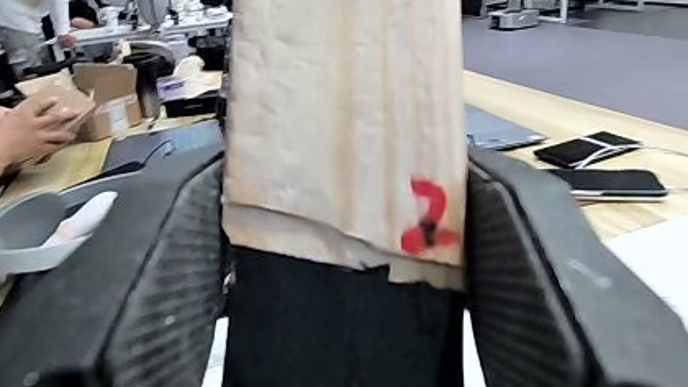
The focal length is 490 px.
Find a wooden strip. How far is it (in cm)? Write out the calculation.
Location: (346, 136)
Edges: (238, 1), (457, 1)
Span in pixels = 457 − 238 = 219 px
Physical span ≈ 3.7 cm
Distance from the camera = focal length × physical span ÷ span in pixels = 490 × 3.7 ÷ 219 = 8.3 cm
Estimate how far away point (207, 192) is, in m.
0.08
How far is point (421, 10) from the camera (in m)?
0.08
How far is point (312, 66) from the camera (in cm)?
8.3
